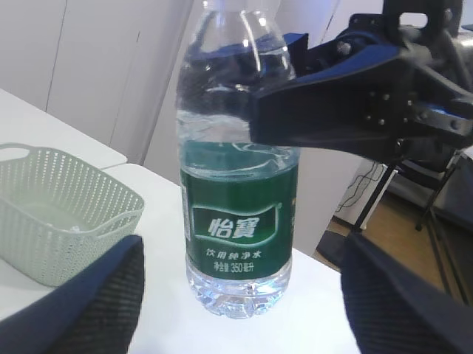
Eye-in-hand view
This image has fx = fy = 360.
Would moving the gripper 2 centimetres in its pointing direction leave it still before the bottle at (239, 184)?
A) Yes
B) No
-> A
